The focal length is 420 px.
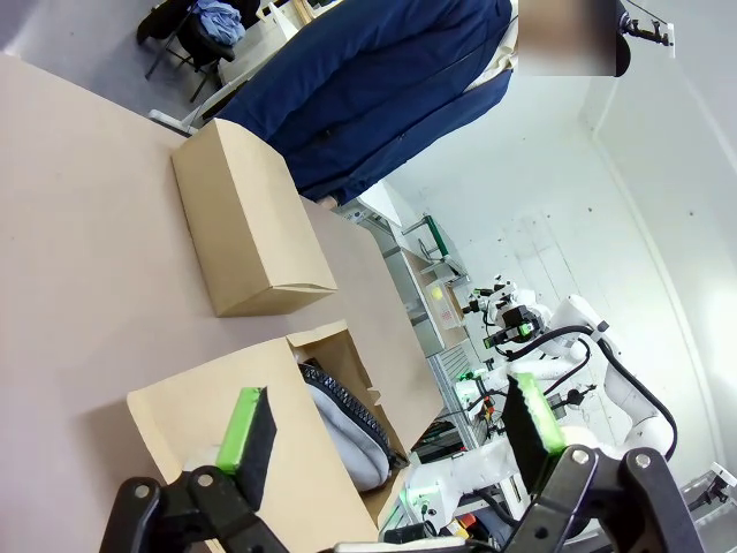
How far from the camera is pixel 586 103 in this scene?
2990mm

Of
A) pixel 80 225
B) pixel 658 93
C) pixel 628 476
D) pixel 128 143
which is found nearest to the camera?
pixel 628 476

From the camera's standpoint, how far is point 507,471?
37.29 inches

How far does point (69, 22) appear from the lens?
1.214m

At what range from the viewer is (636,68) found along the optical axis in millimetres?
2320

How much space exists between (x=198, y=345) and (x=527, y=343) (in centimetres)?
86.5

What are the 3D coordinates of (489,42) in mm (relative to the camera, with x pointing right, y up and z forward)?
(224, 443, 660)

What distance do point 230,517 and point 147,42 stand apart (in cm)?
243.1

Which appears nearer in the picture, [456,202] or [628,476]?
[628,476]

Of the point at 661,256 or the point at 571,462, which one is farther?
the point at 661,256

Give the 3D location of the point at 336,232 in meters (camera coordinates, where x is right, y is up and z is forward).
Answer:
(-0.076, 0.120, 0.991)

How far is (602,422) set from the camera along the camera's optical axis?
2.619 meters

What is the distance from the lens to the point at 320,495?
1.149 ft

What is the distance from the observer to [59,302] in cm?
27.9

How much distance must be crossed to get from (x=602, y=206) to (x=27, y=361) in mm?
3640

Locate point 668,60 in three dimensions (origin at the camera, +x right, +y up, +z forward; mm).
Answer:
(2002, 1483, 1979)

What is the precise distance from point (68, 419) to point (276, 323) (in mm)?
355

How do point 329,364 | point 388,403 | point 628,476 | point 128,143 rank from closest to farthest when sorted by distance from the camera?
1. point 628,476
2. point 128,143
3. point 329,364
4. point 388,403

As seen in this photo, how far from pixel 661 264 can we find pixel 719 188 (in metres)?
0.921

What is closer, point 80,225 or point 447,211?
point 80,225

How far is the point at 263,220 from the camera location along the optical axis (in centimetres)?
48.0

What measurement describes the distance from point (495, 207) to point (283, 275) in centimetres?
315.9

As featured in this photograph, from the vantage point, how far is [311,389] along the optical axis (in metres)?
0.455
